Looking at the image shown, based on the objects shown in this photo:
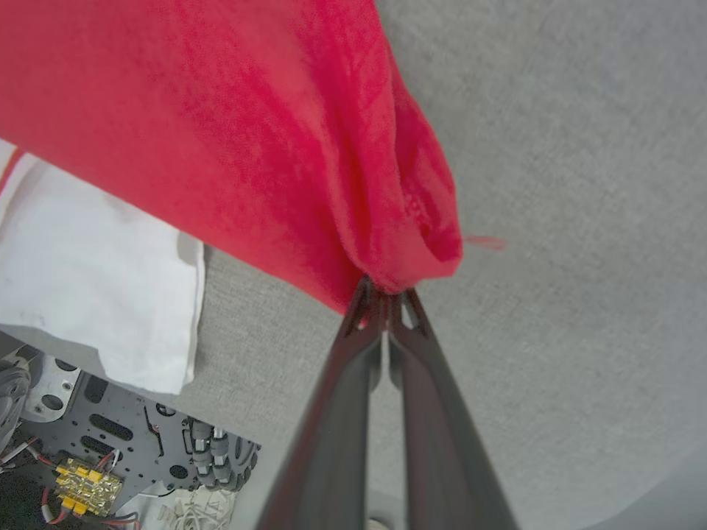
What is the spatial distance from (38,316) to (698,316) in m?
0.344

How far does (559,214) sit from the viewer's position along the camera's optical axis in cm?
15.4

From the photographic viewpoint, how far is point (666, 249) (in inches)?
6.27

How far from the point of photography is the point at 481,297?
170mm

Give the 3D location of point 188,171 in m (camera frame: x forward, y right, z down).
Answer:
(0.143, -0.063, -0.036)

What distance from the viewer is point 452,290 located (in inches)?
6.64

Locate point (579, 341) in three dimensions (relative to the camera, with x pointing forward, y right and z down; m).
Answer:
(0.177, 0.116, 0.040)

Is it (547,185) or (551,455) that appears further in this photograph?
(551,455)

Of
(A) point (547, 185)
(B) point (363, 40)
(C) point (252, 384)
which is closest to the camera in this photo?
(B) point (363, 40)

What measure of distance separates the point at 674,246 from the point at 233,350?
22.3 centimetres

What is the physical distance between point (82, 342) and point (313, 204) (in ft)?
0.506

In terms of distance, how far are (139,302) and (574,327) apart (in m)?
0.216

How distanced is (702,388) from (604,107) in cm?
17.3

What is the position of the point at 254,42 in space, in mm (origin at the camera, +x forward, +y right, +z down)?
(122, -33, -75)

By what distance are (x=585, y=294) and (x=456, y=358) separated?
7.0cm

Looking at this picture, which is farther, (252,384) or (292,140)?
(252,384)

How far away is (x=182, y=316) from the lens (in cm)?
18.2

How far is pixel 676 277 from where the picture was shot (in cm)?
16.4

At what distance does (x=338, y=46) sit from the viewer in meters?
0.121

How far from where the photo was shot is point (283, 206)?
143 mm

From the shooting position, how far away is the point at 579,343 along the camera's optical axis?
0.177 m

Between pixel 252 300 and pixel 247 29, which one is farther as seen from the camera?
pixel 252 300

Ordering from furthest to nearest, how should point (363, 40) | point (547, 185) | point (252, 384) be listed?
point (252, 384) > point (547, 185) > point (363, 40)
